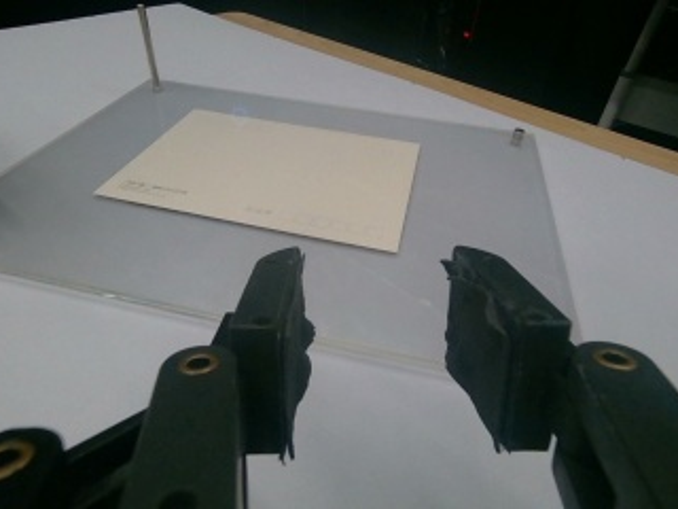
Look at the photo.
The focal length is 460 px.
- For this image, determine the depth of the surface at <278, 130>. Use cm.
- 35.7 cm
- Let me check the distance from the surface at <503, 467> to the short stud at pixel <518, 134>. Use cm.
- 28.6 cm
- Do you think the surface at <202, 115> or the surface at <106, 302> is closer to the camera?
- the surface at <106, 302>
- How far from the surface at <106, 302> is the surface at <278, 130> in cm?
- 19.6 cm
